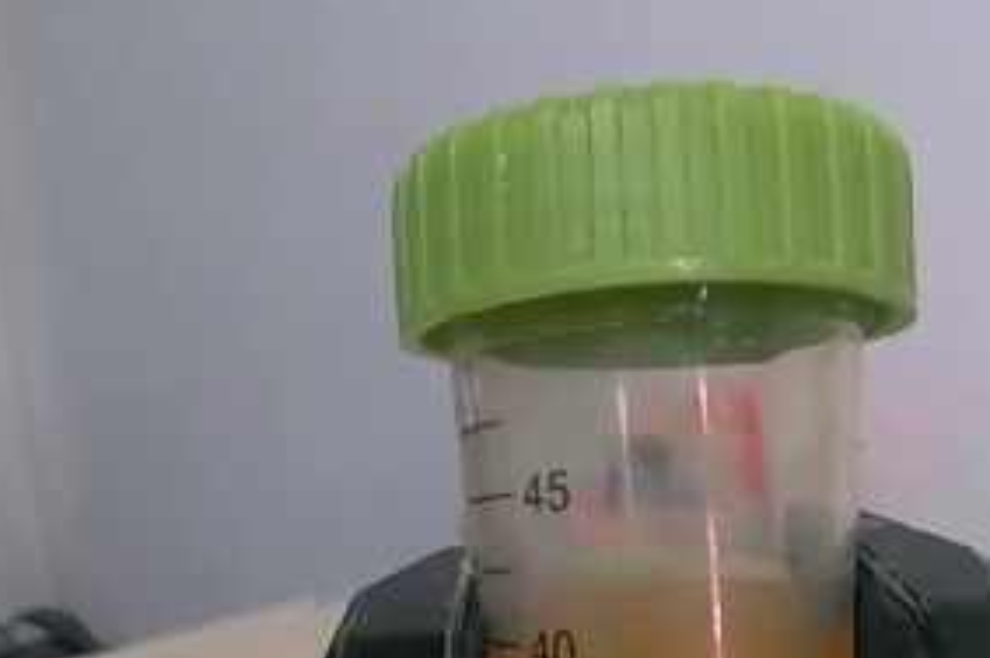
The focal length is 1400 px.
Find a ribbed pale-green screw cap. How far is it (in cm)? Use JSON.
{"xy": [673, 183], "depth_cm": 7.5}
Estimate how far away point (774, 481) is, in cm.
8.1
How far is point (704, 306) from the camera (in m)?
0.077
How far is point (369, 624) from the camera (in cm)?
8.2
